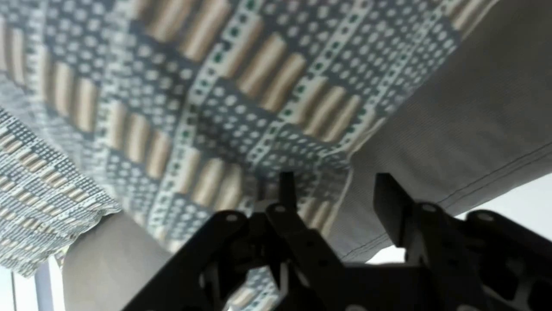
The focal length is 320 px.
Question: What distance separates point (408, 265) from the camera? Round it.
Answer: 10 cm.

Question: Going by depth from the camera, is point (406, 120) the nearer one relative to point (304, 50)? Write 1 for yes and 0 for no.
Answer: 0

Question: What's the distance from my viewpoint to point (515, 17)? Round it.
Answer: 25 cm.

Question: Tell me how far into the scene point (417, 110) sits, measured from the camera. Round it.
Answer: 29 cm.

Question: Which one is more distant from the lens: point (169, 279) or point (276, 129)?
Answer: Point (276, 129).

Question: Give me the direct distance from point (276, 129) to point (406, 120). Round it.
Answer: 18 cm.

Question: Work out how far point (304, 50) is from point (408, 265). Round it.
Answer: 9 cm.

